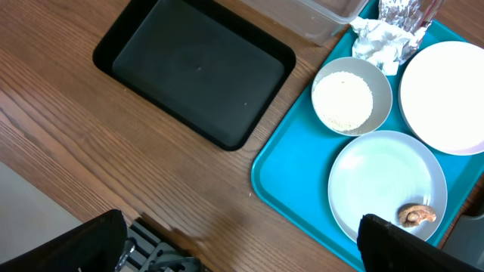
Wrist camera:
Where is the bowl at column 353, row 65 left-right relative to the gripper fingers, and how far?

Right: 6.8 in

vertical offset, wrist-cam image, gripper line to the bowl at column 353, row 65

Up: 0.2 in

please estimate depth for the small brown food scrap

14.7 in

Measure the sideways offset of the foil wrapper from the jaws.

Right: 8.9 in

Alignment to the black tray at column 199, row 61, two components please: lateral and vertical.

Left: 2.9 in, then up: 0.2 in

How far is the small brown food scrap laterally from where the fingertips are?

Right: 10.3 in

How far is it, along the gripper's heading, from the fingertips to the foil wrapper?

13.2 in

